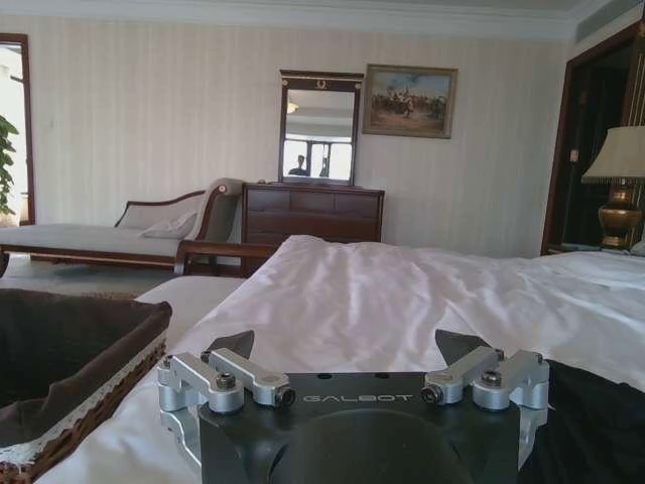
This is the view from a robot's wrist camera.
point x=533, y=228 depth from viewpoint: 368.5cm
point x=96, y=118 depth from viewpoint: 362.7cm
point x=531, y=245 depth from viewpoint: 370.7cm
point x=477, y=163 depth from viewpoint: 362.9cm
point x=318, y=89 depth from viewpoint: 352.5cm
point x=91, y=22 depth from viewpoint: 351.9cm
